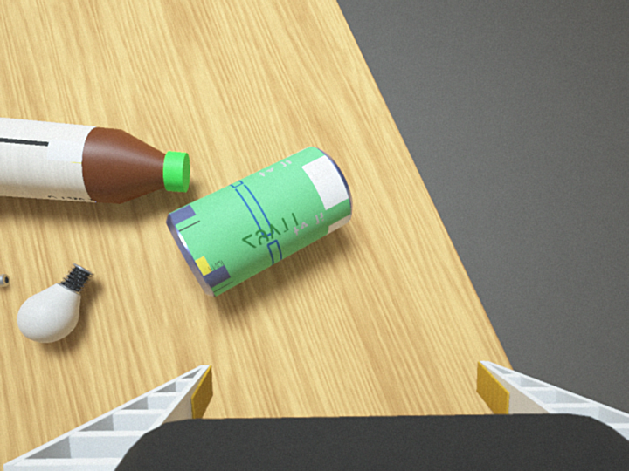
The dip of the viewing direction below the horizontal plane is 71 deg.
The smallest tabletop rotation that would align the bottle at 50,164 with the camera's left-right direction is 1 deg.
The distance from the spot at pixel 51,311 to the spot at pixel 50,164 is 10 centimeters.
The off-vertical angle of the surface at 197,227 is 80 deg.
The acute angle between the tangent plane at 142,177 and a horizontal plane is 51 deg.
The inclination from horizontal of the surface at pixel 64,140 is 6 deg.
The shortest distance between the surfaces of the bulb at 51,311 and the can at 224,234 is 6 centimeters.
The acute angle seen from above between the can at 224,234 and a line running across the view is 32 deg.
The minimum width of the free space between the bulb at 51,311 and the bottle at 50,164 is 5 centimeters.
